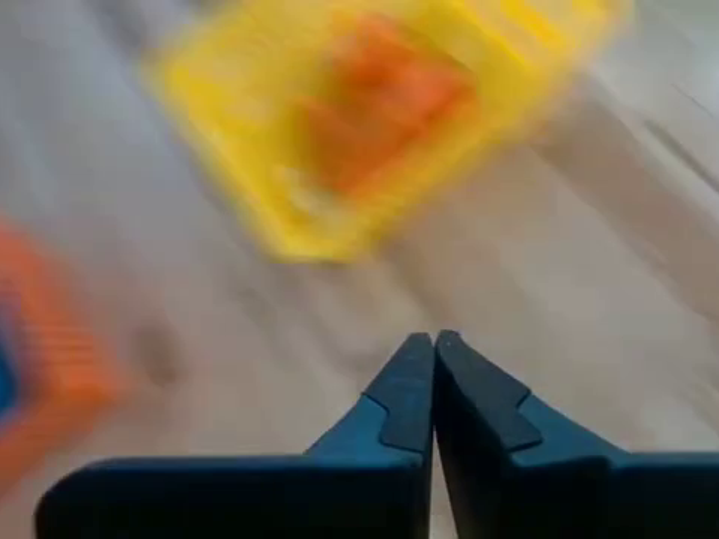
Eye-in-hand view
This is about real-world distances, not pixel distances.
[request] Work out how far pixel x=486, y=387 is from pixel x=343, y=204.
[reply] 16.1cm.
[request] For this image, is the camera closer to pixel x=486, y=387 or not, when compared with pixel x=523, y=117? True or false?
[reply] True.
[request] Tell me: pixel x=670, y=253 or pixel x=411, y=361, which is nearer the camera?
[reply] Pixel x=411, y=361.
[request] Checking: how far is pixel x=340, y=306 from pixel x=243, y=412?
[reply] 6.2cm.
